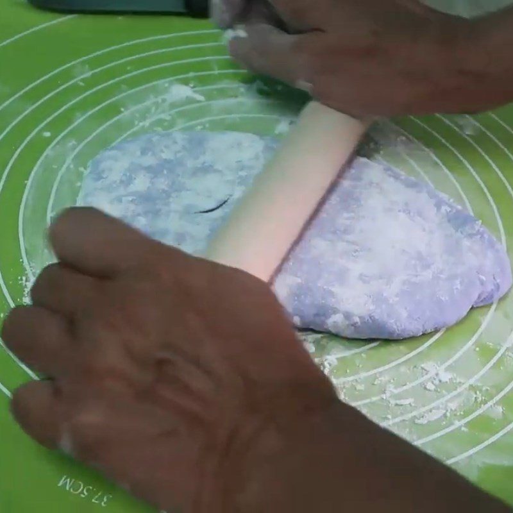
Prompt: Camera-to-wooden rolling pin at 287,192 range? I need it in mm.
Response: The depth is 762 millimeters.

